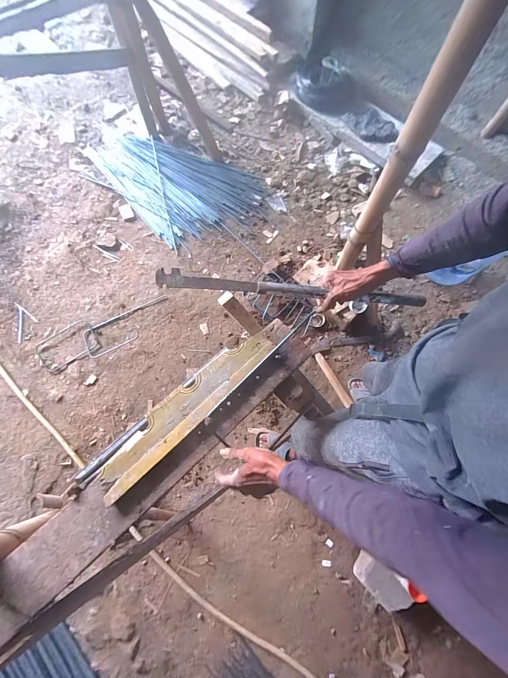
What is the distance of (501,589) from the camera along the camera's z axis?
0.230 meters

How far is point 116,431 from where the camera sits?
4.399 ft

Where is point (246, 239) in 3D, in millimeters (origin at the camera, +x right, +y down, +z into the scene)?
(-44, -598, 1691)

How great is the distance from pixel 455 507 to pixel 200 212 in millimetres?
1771

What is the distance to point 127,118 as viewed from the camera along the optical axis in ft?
6.707

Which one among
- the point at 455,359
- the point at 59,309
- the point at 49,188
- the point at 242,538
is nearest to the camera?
the point at 455,359

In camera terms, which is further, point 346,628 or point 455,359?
point 346,628

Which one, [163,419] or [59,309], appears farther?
[59,309]

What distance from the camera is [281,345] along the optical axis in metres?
0.615

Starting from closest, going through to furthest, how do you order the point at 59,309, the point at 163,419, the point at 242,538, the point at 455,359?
the point at 455,359 < the point at 163,419 < the point at 242,538 < the point at 59,309

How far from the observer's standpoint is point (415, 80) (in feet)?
6.127

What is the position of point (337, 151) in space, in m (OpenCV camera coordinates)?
(0.577, -1.291, 1.937)

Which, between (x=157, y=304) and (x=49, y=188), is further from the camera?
(x=49, y=188)

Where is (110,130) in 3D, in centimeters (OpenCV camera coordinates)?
(-102.8, -149.1, 201.2)

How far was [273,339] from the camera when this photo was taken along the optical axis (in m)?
0.658

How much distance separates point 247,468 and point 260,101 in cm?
247.5

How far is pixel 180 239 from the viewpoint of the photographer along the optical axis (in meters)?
1.644

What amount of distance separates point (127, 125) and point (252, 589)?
9.400ft

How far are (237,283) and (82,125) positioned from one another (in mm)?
2425

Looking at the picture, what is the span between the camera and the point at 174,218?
1.663 meters

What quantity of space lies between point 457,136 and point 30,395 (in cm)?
293.2

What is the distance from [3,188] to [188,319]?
1559 mm

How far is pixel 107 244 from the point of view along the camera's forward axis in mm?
1627
